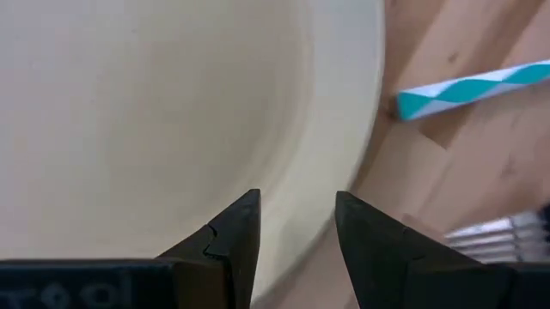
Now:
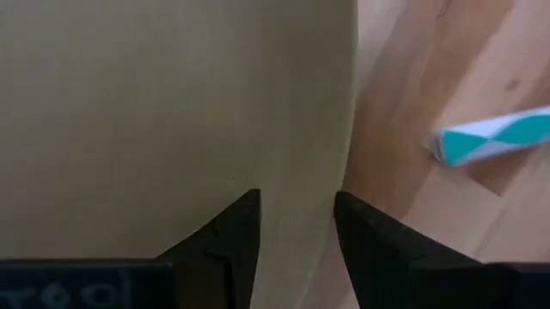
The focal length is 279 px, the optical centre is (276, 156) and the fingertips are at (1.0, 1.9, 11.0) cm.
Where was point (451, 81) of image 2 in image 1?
[405, 53]
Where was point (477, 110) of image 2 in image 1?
[425, 76]
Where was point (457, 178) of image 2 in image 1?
[411, 132]
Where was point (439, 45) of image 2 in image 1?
[393, 25]
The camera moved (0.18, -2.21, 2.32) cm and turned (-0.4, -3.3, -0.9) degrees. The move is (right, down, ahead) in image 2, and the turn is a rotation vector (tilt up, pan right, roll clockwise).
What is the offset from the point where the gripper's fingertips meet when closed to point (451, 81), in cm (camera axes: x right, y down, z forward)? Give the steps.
Match in image 1: (405, 53)
Lens distortion: small
With the camera's turn undone = (405, 53) rotated by (0.4, 3.3, 0.9) degrees = (427, 50)
Parallax in y = 50 − 81 = -31 px
Pixels from centre = 50 − 156 = -106 px
Depth = (focal length × move down − pixels from centre × move ahead) / parallax = (279 × (-2.21) − (-106) × 2.32) / (-31) = (-616.59 − (-245.92)) / (-31) = -370.67 / (-31) = 12.0 cm
Right of the camera = (x − centre x) × depth / focal length = (451 − 276) × 12.0 / 279 = 7.5 cm
Down from the camera = (y − centre y) × depth / focal length = (81 − 156) × 12.0 / 279 = -3.2 cm
Offset = (right, down, depth) − fingertips = (7.5, -3.2, 12.0) − (1.0, 1.9, 11.0) = (6.5, -5.1, 1.0) cm
Would closing now pinch that exact spot? no
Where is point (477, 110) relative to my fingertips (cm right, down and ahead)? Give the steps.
Match in image 1: (425, 76)
Lens distortion: small
With the camera's turn undone = (425, 76) rotated by (0.4, 3.3, 0.9) degrees = (448, 74)
Parallax in y = 74 − 110 = -36 px
Pixels from centre = 74 − 156 = -82 px
Depth = (focal length × move down − pixels from centre × move ahead) / parallax = (279 × (-2.21) − (-82) × 2.32) / (-36) = (-616.59 − (-190.24)) / (-36) = -426.35 / (-36) = 11.8 cm
Right of the camera = (x − centre x) × depth / focal length = (477 − 276) × 11.8 / 279 = 8.5 cm
Down from the camera = (y − centre y) × depth / focal length = (110 − 156) × 11.8 / 279 = -1.9 cm
Offset = (right, down, depth) − fingertips = (8.5, -1.9, 11.8) − (1.0, 1.9, 11.0) = (7.5, -3.8, 0.8) cm
Would closing now pinch that exact spot? no
